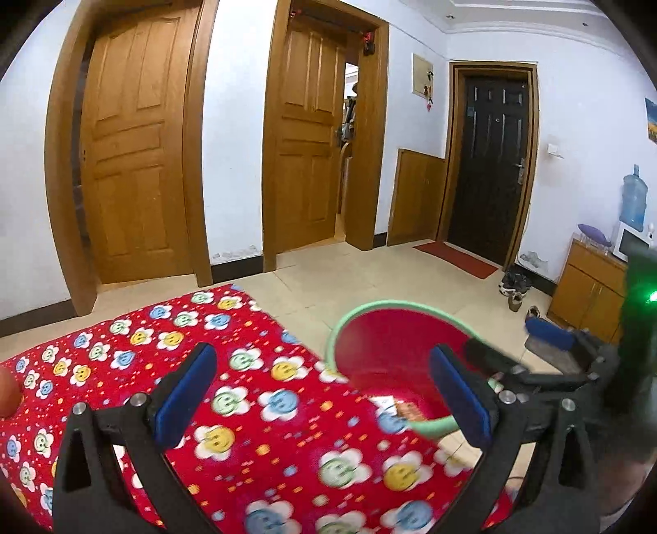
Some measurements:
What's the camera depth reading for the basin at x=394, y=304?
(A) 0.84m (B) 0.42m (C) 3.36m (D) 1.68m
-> (B) 0.42m
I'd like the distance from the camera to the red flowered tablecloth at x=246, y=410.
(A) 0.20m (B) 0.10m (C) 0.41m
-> (A) 0.20m
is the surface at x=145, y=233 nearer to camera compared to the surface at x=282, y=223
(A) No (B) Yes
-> (B) Yes
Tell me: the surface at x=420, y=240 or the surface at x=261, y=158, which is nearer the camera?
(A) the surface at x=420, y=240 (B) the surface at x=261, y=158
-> (B) the surface at x=261, y=158
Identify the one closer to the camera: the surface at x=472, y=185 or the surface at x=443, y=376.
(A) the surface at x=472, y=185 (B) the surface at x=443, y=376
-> (B) the surface at x=443, y=376
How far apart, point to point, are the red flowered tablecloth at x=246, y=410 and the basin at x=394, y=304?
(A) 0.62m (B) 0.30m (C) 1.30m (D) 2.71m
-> (B) 0.30m
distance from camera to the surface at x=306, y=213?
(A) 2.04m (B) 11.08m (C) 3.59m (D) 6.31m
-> (A) 2.04m
